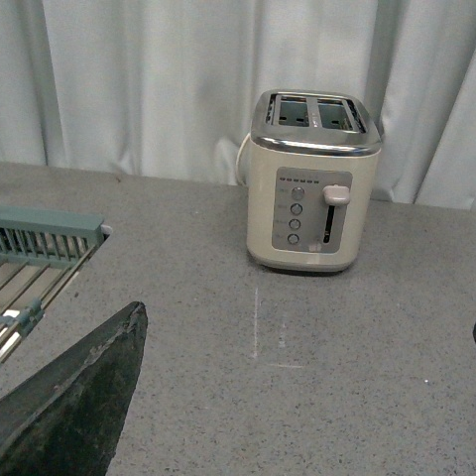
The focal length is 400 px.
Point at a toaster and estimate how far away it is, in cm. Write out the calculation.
Location: (315, 141)
Edges: (248, 177), (371, 184)
Size in pixels = √((371 − 248)² + (184 − 177)²) = 123 px
Real size ≈ 14.1 cm
Depth = focal length × real size ÷ size in pixels = 400 × 14.1 ÷ 123 = 45.9 cm
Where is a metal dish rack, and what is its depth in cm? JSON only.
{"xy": [25, 253], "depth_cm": 63.0}
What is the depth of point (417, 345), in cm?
43.0
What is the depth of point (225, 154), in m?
0.717
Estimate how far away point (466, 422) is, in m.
0.355
